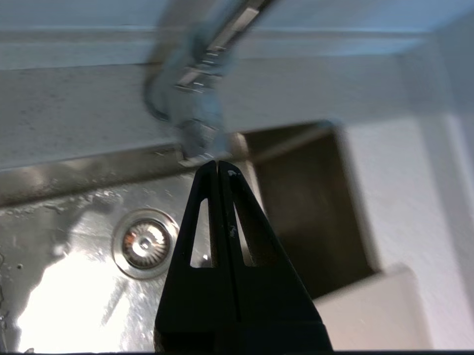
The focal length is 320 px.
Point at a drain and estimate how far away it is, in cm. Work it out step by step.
Location: (146, 230)
Edges: (134, 277), (151, 210)
Size in pixels = sqrt((151 - 134)^2 + (277 - 210)^2) = 69 px
Real size: about 11.3 cm
Distance from the camera = focal length * real size / size in pixels = 320 * 11.3 / 69 = 52.4 cm
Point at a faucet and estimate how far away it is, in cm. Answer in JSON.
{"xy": [179, 95], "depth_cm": 26.8}
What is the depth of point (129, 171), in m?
0.441
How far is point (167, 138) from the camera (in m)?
0.345
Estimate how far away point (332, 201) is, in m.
0.462
